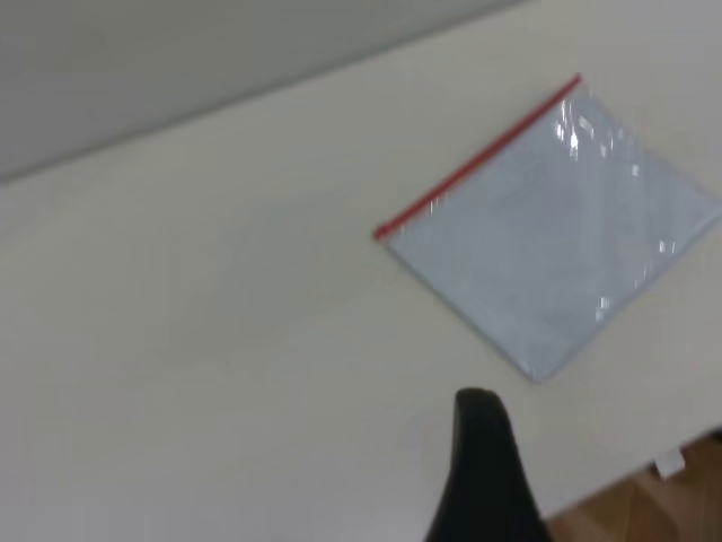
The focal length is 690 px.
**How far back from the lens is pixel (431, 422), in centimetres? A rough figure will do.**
65 cm

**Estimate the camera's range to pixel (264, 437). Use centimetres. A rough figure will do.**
64 cm

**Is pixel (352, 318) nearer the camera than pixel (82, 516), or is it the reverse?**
pixel (82, 516)

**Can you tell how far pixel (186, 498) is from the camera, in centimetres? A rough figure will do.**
62 cm

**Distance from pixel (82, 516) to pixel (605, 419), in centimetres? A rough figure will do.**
48 cm

